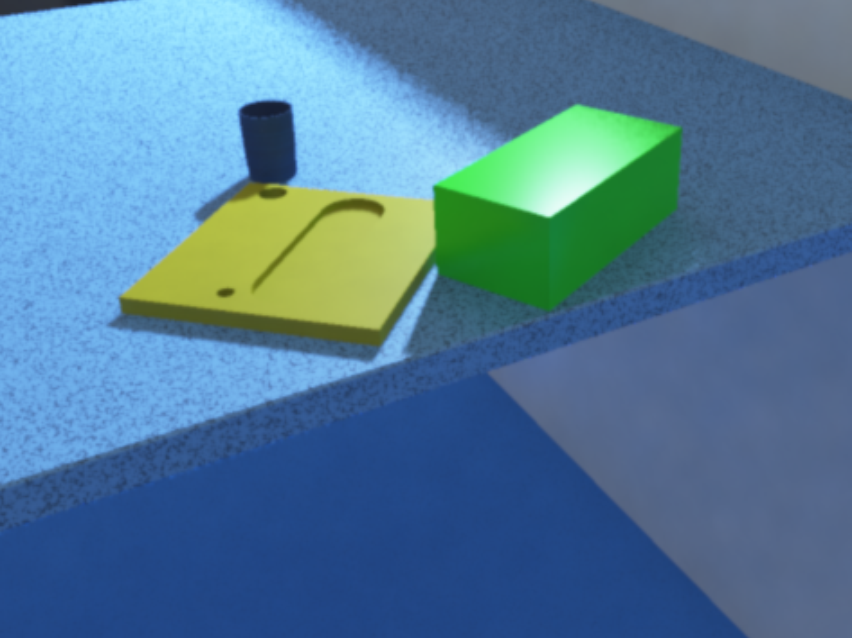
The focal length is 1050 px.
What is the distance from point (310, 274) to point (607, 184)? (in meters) 0.22
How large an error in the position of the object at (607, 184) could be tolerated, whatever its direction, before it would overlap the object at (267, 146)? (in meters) 0.21
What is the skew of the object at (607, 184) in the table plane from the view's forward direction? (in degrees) 40
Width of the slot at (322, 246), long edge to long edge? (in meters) 0.05
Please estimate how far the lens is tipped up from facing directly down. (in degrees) 59
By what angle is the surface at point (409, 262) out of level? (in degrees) 1
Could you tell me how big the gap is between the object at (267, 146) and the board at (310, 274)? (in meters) 0.02
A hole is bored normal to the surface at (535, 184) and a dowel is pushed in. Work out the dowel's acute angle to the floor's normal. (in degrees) 0
